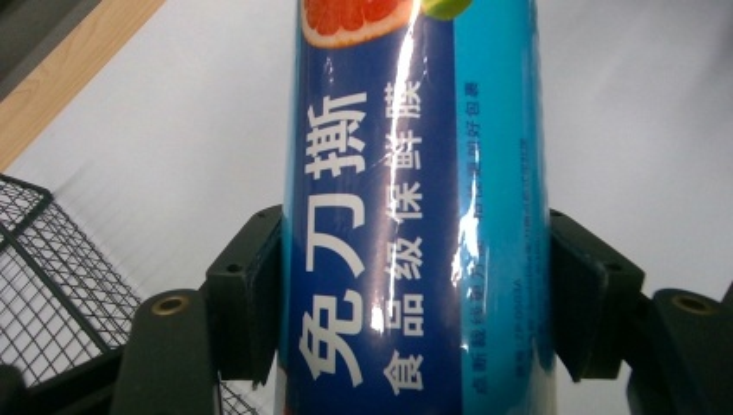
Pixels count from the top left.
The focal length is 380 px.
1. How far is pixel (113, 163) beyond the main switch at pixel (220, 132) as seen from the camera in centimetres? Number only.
not visible
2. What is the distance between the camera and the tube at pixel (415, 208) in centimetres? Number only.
5.5
